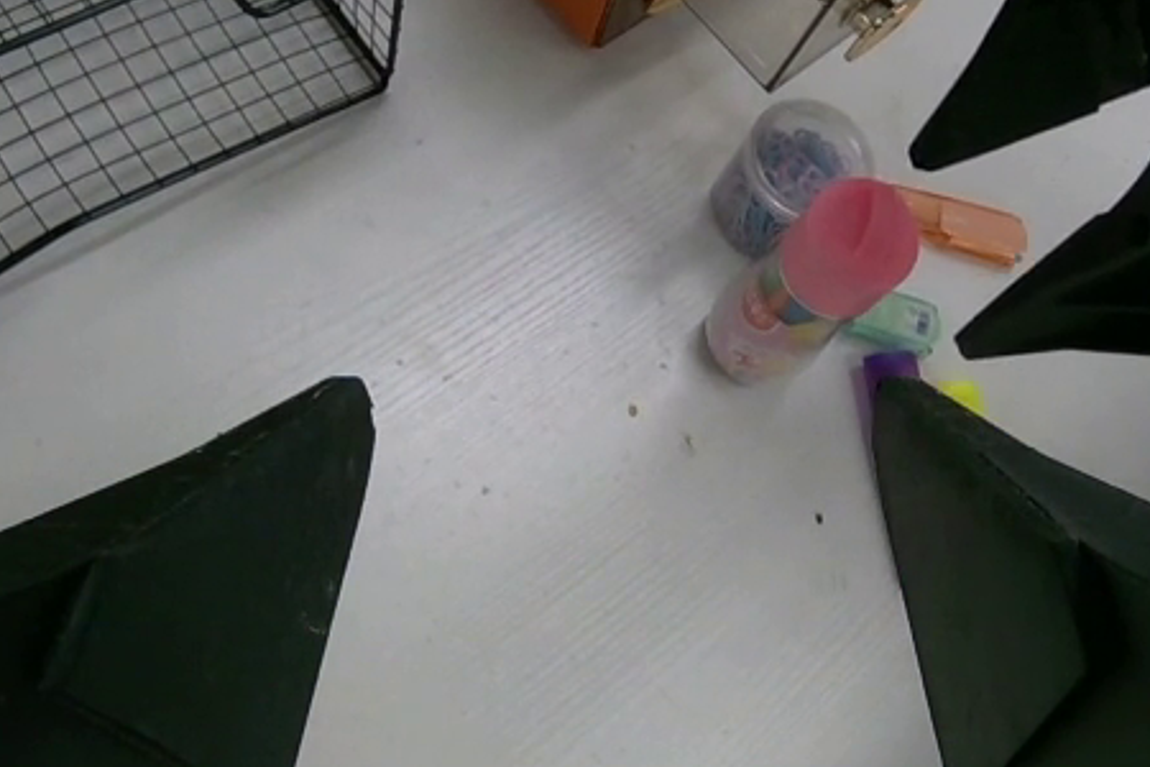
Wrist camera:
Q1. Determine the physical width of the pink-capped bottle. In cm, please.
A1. 3.4

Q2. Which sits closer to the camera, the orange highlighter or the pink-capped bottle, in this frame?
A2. pink-capped bottle

